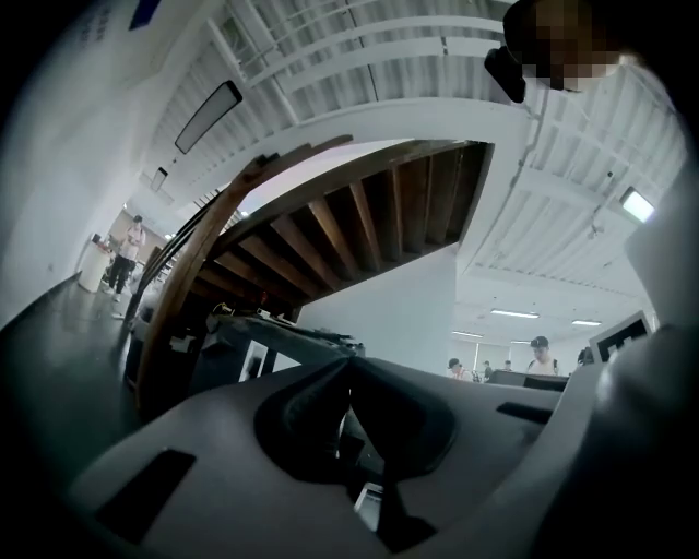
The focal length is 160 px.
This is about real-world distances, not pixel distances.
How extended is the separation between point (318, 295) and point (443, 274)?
1.663 m

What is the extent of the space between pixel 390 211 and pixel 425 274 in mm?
1043

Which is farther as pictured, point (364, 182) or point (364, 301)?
point (364, 301)

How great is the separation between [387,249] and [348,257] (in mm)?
474

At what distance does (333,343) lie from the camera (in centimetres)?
75.0

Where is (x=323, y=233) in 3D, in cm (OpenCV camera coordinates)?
(-21.6, -34.5, 131.6)

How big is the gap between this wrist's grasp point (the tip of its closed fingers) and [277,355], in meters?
0.569

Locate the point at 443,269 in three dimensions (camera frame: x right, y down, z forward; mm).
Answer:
(1207, -83, 1987)

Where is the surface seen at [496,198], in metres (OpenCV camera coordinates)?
(1.329, -0.707, 1.146)

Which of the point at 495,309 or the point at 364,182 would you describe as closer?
the point at 364,182

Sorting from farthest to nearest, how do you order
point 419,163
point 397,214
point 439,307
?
point 439,307 > point 397,214 > point 419,163

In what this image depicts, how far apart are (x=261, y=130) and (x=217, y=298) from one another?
1.984 meters

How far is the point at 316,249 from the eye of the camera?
1.593 m

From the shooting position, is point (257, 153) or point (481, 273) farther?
point (481, 273)

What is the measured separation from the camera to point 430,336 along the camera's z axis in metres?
1.727

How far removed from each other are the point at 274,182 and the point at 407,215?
1.274m

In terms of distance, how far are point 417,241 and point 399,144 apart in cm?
111.8

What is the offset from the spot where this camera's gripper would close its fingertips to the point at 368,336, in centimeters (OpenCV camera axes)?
(20.5, 67.2, 178.0)

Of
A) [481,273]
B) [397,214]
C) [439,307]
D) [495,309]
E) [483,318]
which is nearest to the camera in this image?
[397,214]

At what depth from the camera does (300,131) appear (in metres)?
1.130

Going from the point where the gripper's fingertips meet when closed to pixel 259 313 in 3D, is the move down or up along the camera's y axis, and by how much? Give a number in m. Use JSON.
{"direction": "down", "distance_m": 0.169}

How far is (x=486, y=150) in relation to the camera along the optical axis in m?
0.906

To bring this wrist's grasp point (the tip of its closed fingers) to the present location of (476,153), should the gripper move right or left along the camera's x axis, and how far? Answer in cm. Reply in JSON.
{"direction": "right", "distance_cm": 103.2}

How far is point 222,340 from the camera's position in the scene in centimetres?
57.4

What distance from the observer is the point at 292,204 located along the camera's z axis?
3.302 ft

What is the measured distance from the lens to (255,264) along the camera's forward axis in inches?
59.17

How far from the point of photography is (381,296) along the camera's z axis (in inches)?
79.93
